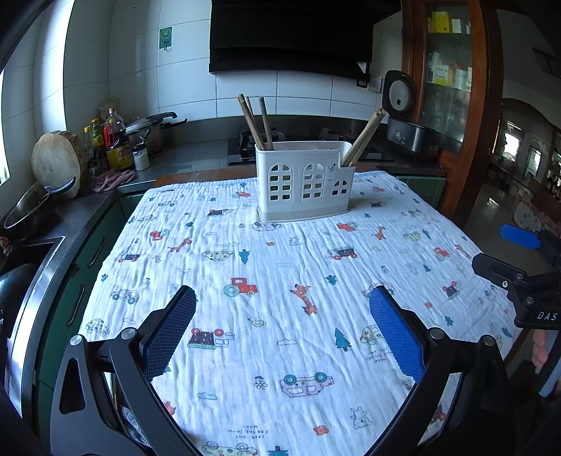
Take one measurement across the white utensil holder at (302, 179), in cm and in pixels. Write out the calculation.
Real size ≈ 15.8 cm
Edges: (304, 141), (308, 219)
Size in pixels = sqrt((308 - 304)^2 + (219 - 141)^2) = 78 px
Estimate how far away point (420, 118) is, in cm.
107.3
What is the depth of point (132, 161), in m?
0.744
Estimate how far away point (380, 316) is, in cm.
9.6
